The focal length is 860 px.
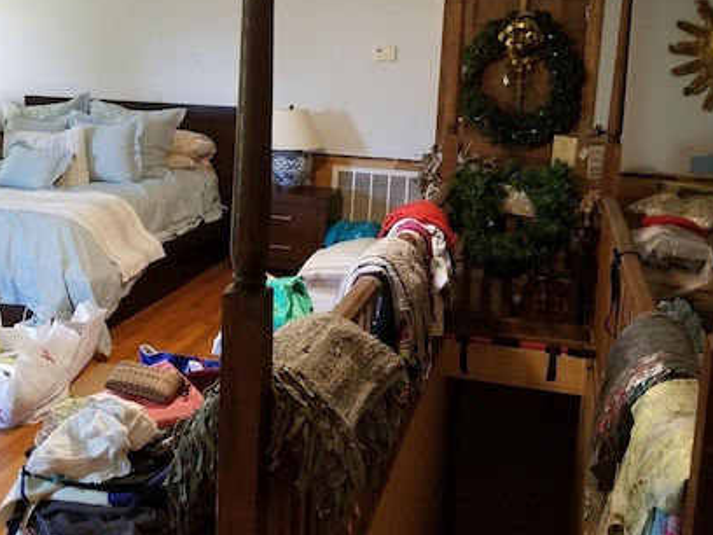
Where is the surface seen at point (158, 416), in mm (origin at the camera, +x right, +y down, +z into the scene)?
(-535, 401, 2319)

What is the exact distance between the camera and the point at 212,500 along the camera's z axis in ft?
5.50

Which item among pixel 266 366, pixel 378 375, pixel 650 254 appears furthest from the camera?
pixel 650 254

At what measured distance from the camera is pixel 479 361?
4077mm

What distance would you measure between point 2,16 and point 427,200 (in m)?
3.95

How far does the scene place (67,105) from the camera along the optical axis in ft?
18.7

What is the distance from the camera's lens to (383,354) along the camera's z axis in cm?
209

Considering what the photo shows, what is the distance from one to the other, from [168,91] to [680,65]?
10.8 ft

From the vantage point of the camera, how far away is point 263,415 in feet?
4.73

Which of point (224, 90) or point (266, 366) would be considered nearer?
point (266, 366)

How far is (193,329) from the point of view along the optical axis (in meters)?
4.64

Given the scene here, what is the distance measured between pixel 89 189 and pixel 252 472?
3737mm

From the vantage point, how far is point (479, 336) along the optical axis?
13.3 feet

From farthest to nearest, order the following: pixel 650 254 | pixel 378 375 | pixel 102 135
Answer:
1. pixel 102 135
2. pixel 650 254
3. pixel 378 375

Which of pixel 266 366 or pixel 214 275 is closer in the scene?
pixel 266 366

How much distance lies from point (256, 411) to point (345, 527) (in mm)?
837

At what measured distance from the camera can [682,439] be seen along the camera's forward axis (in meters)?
1.27

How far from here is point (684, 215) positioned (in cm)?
457

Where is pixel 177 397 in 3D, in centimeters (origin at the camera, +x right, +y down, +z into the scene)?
(-50, 36, 241)

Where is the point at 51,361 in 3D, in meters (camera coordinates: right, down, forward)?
(-1.32, 0.40, 3.67)

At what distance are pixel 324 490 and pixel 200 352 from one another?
277 centimetres

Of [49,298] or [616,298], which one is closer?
[616,298]

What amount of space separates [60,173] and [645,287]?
11.9 feet
